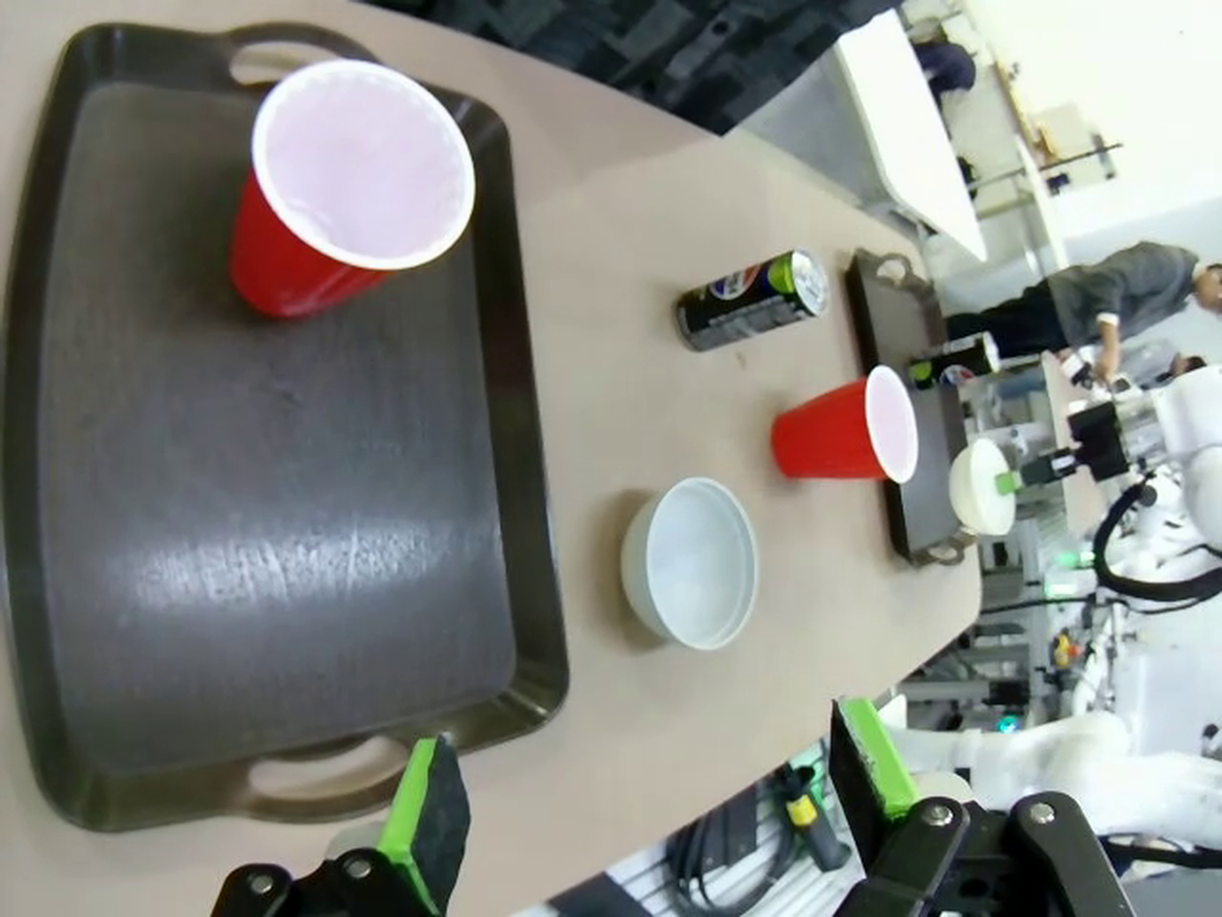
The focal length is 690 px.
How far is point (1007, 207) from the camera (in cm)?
318.3
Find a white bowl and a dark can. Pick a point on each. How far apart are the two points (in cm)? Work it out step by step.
White bowl: pixel (690, 564), depth ~ 48.8 cm
Dark can: pixel (753, 300), depth ~ 48.1 cm
Offset across the image ~ 19.4 cm
Depth offset = 48.8 - 48.1 = 0.7 cm
Straight-line distance = sqrt(offset across the image**2 + depth offset**2) = sqrt(19.4**2 + 0.7**2) = 19.4 cm
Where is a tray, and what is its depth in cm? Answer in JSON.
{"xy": [277, 535], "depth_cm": 30.4}
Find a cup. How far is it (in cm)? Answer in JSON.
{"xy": [358, 191], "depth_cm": 29.7}
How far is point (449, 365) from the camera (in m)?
0.386
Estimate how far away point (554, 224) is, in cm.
46.0
